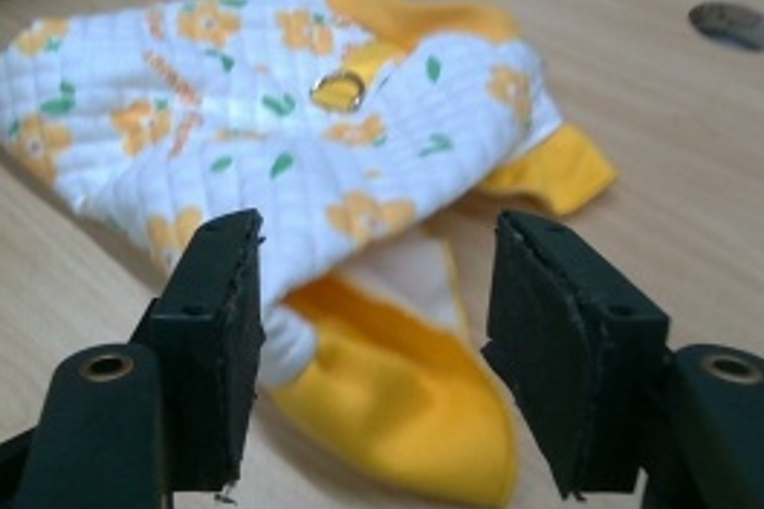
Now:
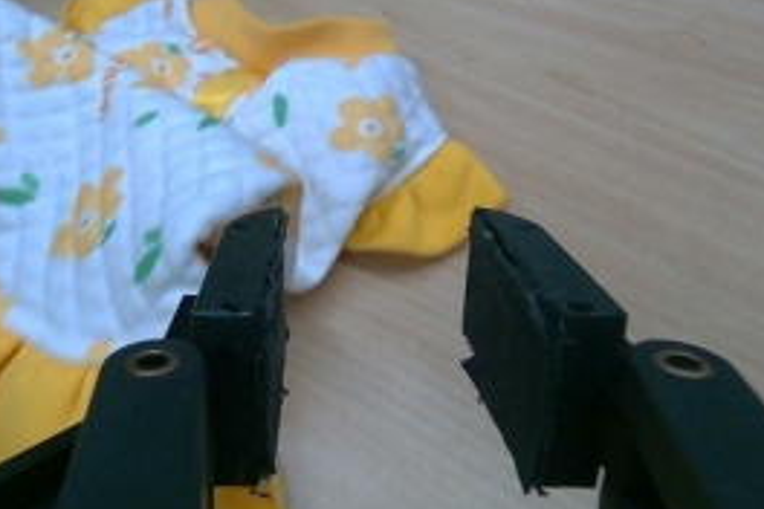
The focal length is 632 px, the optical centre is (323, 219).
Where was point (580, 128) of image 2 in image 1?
[593, 215]
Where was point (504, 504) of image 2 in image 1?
out of view
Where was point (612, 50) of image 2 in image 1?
[626, 132]
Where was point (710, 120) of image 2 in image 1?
[720, 217]
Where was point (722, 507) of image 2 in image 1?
on the gripper
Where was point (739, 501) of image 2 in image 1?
on the gripper
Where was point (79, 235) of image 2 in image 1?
moved
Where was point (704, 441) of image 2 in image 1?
on the gripper
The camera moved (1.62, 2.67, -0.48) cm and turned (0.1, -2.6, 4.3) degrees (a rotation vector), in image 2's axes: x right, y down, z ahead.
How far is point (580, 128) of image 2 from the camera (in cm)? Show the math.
Same point in image 1: (593, 215)
Lens distortion: small
With the camera's turn undone = (593, 215) rotated by (-0.1, 2.6, -4.3) degrees = (627, 194)
Disparity in y = 194 - 128 = 66 px
Pixels from centre = 194 - 219 = -25 px
Depth = (focal length · move down - pixels from centre · move ahead) / disparity = (632 · 2.67 - (-25) · (-0.48)) / 66 = (1687.44 - 12) / 66 = 1675.44 / 66 = 25.4 cm
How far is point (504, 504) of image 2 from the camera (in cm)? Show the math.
Same point in image 1: out of view, so can't triangulate
Depth by eye ≈ 16.1 cm
